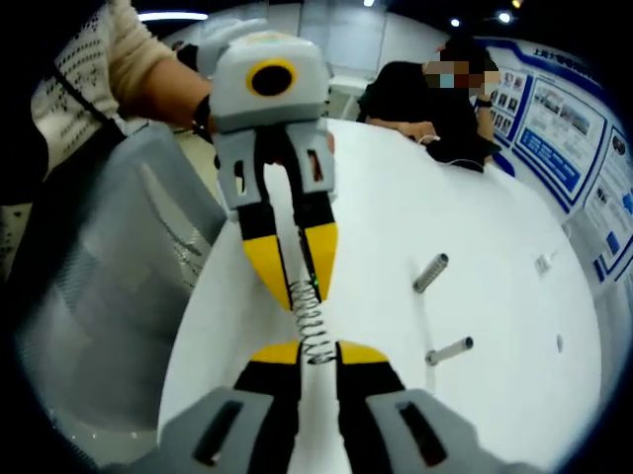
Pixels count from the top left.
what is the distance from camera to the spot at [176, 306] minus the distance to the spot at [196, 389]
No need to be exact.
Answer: By about 99 millimetres.
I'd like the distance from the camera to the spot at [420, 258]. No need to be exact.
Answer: Roughly 244 millimetres from the viewpoint.
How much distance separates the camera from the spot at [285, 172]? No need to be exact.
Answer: It's 339 millimetres away.
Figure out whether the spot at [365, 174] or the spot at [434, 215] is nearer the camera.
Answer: That would be the spot at [434, 215].
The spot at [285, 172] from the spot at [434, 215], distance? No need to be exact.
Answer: roughly 261 millimetres
